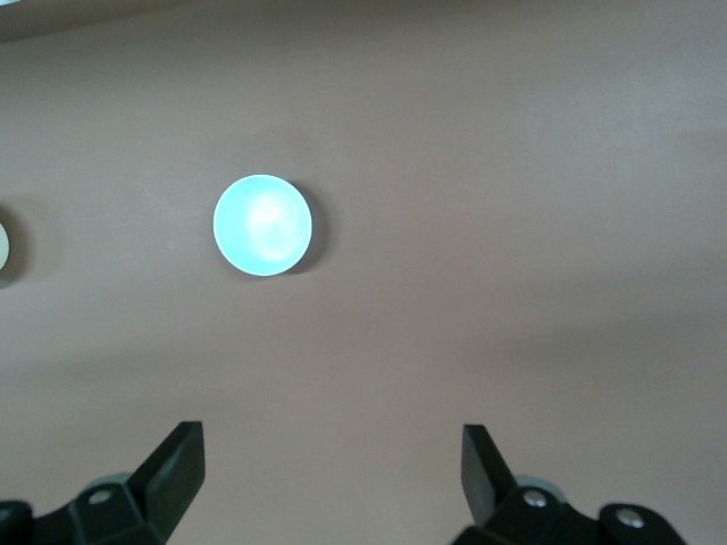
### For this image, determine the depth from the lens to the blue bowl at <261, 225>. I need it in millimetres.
561 mm

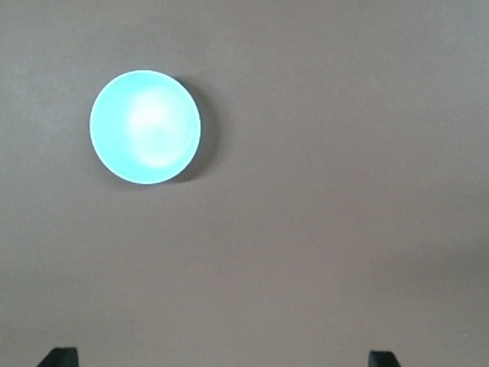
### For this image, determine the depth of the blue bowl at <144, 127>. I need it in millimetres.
561 mm

